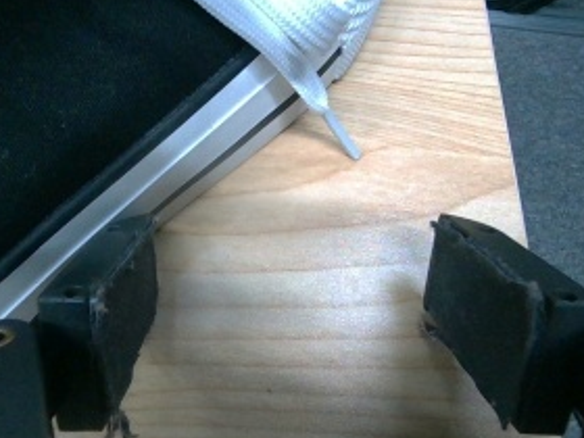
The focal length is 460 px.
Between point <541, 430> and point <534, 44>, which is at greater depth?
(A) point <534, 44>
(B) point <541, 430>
A
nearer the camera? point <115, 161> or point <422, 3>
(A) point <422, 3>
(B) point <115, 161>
B
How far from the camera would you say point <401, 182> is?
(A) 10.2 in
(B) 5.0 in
B
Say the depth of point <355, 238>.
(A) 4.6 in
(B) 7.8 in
A
